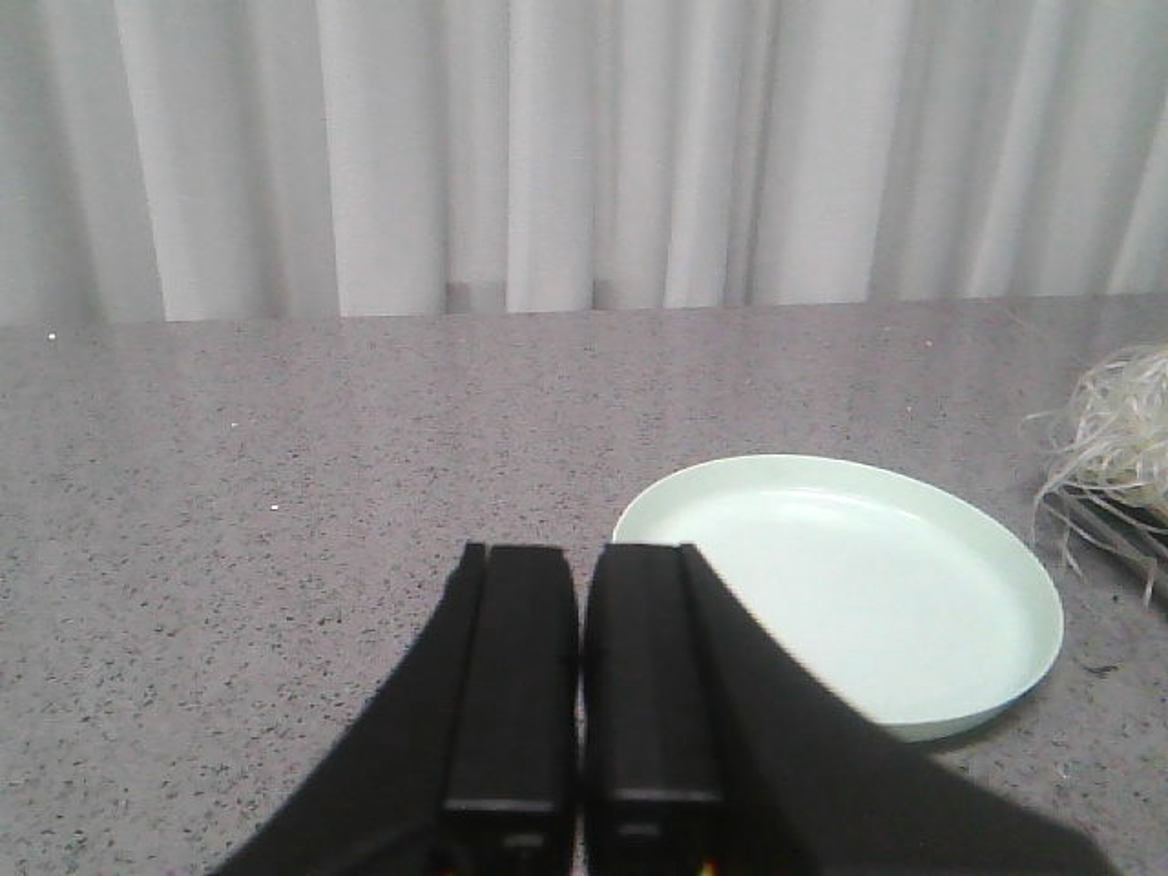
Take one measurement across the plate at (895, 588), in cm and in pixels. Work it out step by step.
Physical span ≈ 18.1 cm
Edges: (708, 462), (1029, 687)
Apparent span = √((1029 - 708)² + (687 - 462)²) = 392 px
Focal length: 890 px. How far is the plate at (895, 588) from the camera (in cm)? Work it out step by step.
Depth = focal length · physical span / apparent span = 890 · 18.1 / 392 = 41.1 cm
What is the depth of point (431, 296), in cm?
72.9
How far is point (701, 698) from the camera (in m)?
0.087
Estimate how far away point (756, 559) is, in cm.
41.7
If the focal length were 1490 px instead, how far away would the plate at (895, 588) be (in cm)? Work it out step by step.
Depth = focal length · physical span / apparent span = 1490 · 18.1 / 392 = 68.8 cm
